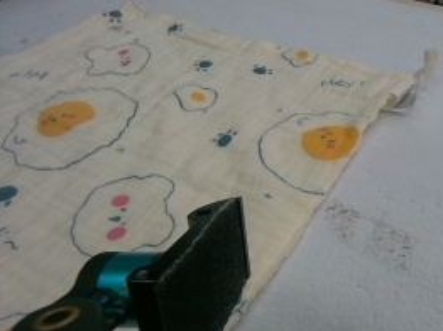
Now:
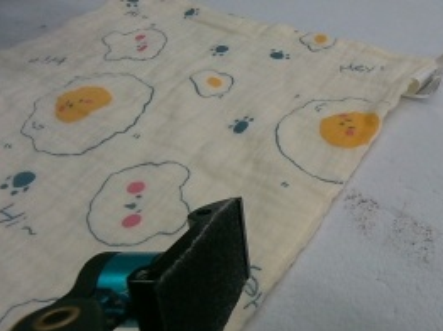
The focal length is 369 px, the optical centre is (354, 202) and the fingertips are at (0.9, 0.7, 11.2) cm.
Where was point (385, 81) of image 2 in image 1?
[364, 95]
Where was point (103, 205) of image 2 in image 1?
[88, 218]
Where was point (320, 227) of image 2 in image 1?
[302, 236]
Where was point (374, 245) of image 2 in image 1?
[354, 253]
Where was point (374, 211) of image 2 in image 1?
[354, 221]
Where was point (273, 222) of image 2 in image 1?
[256, 232]
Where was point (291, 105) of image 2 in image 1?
[274, 119]
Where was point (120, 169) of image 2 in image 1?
[105, 183]
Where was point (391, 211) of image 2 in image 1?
[370, 221]
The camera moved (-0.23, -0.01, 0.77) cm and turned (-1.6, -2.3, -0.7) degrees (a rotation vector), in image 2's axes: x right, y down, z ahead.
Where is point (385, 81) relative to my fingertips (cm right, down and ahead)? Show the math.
Match in image 1: (364, 95)
Lens distortion: small
Corrected for the turn = (364, 95) rotated by (1.6, 2.3, 0.7) degrees = (380, 84)
Disparity in x = 380 - 385 = -5 px, too small to triangulate
Depth ~ 25.5 cm
Right of the camera = (x - centre x) * depth / focal length = (385 - 354) * 25.5 / 369 = 2.1 cm
Down from the camera = (y - centre y) * depth / focal length = (81 - 202) * 25.5 / 369 = -8.4 cm
Offset = (right, down, depth) - fingertips = (2.1, -8.4, 25.5) - (0.9, 0.7, 11.2) = (1.2, -9.1, 14.3) cm
Between the fingers? no
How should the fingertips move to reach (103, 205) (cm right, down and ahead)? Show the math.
Match in image 1: (88, 218)
Lens distortion: small
Corrected for the turn = (88, 218) rotated by (1.6, 2.3, 0.7) degrees = (110, 204)
Disparity in x = 110 - 103 = 7 px, too small to triangulate
Depth ~ 18.0 cm
Right of the camera ~ -12.4 cm
Down from the camera ~ 0.2 cm
Offset = (right, down, depth) - fingertips = (-12.4, 0.2, 18.0) - (0.9, 0.7, 11.2) = (-13.3, -0.5, 6.8) cm
Between the fingers? no
